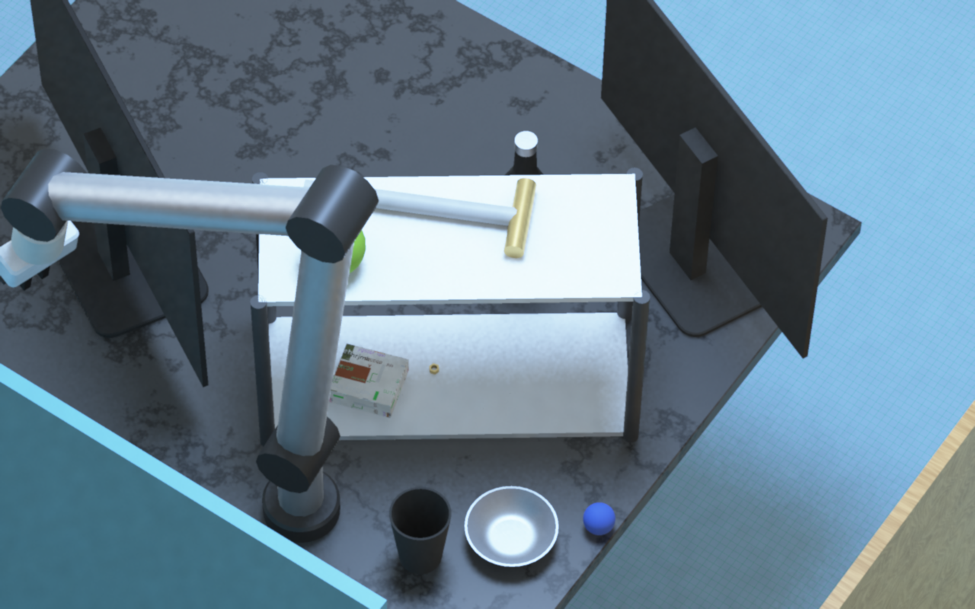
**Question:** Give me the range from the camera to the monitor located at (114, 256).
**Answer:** 516cm

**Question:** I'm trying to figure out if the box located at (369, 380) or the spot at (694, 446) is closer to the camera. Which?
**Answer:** the box located at (369, 380)

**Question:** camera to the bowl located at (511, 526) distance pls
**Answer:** 499cm

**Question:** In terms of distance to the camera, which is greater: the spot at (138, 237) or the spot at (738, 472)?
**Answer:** the spot at (738, 472)

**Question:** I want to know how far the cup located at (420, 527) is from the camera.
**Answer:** 496cm

